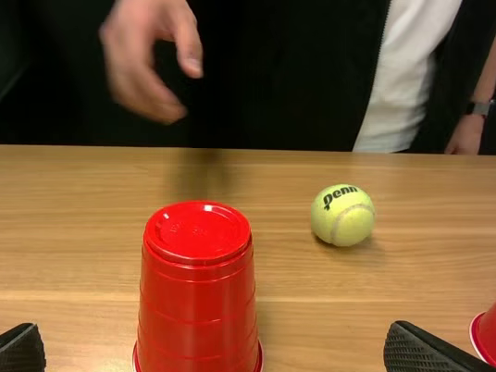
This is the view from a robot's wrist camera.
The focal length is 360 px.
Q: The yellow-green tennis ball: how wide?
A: 6.1 cm
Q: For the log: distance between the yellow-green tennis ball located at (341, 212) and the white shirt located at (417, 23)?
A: 39.1 cm
